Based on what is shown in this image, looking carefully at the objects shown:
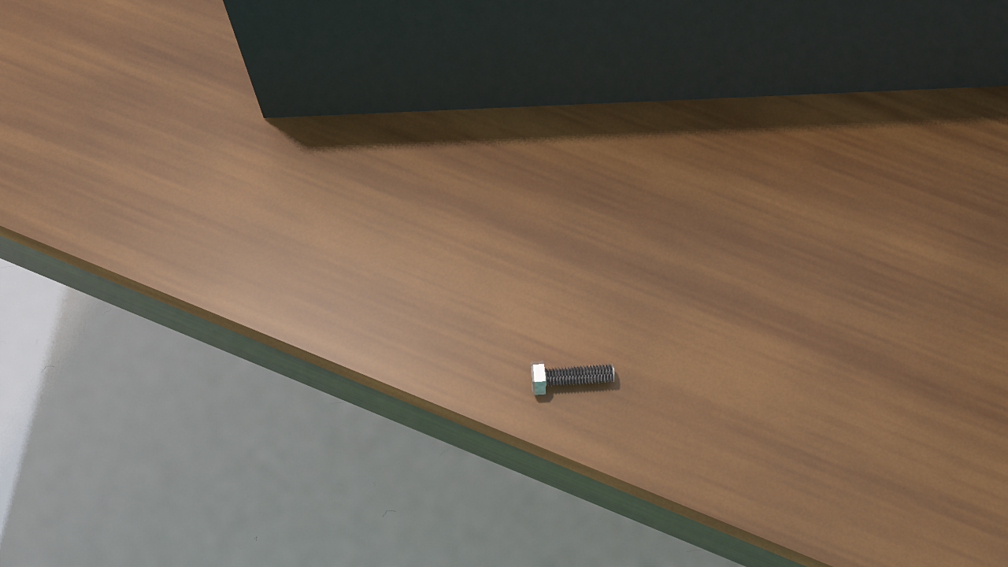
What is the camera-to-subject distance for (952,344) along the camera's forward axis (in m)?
0.346

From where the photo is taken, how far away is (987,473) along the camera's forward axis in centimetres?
33.4

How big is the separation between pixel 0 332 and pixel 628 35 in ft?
2.534

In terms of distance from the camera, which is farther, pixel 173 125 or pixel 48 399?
pixel 48 399

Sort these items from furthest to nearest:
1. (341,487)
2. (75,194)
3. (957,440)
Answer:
(341,487)
(75,194)
(957,440)

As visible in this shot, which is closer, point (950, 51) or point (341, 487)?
point (950, 51)

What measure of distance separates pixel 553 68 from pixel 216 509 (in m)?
0.663

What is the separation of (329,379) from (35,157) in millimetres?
103

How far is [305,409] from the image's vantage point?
96.8 cm

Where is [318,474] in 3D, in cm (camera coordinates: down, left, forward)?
(13.6, 13.2, 95.0)

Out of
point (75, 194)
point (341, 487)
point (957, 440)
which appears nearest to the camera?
point (957, 440)

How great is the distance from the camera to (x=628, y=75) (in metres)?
0.358

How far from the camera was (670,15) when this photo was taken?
33.1cm

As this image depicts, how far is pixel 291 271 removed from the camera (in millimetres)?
354

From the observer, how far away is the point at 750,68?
35.8cm

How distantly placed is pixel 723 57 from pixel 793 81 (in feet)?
0.084

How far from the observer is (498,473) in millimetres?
950

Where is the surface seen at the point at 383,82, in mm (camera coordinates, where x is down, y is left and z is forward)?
(-53, 32, 355)

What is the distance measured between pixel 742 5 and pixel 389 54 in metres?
0.090

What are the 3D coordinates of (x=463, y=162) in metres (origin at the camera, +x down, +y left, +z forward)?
(-0.033, 0.011, 0.366)

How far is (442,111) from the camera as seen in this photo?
14.62 inches
